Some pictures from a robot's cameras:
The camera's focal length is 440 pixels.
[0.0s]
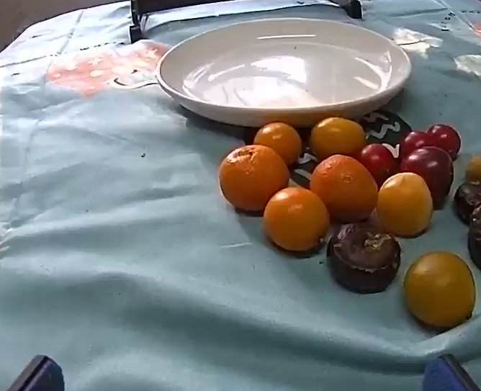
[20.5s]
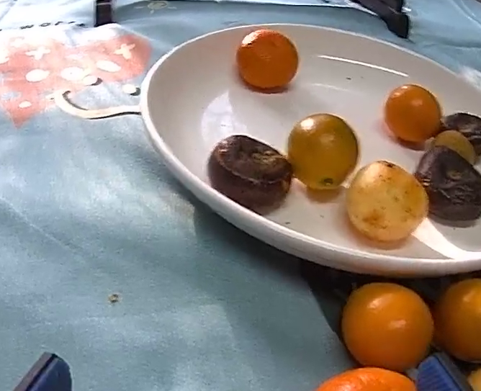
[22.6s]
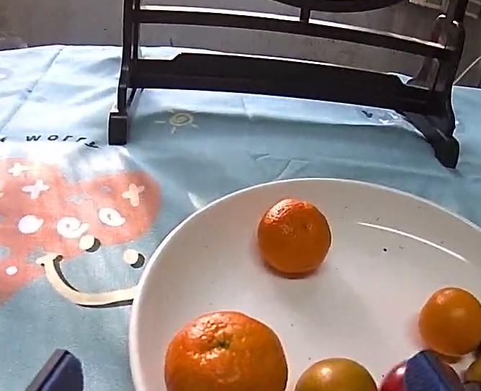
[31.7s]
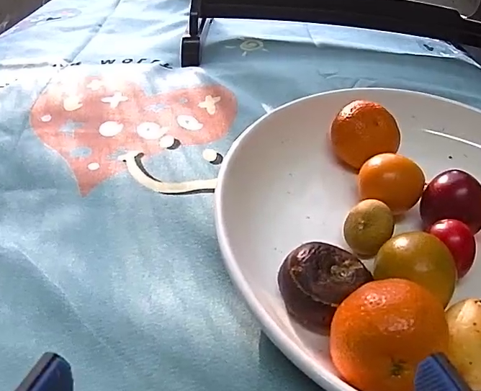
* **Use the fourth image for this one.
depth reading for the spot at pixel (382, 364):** 5.5 in
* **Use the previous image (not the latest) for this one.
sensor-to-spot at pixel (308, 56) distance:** 41.5 in
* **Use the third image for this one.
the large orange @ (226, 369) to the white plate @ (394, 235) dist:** 7.8 in
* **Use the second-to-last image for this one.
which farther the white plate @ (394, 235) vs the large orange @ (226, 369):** the white plate
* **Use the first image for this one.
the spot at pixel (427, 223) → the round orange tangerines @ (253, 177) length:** 4.5 in
